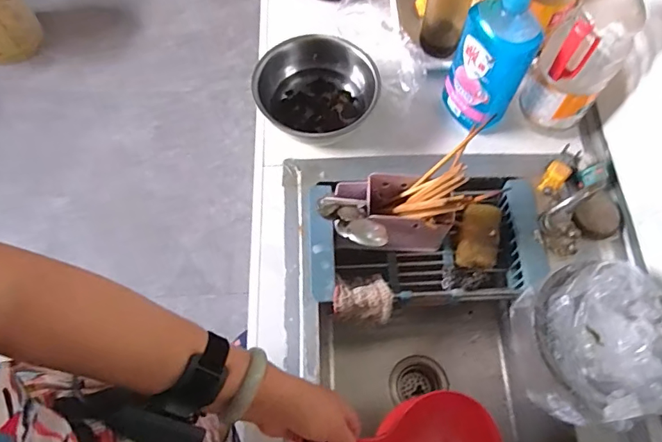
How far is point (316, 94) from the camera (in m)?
0.749
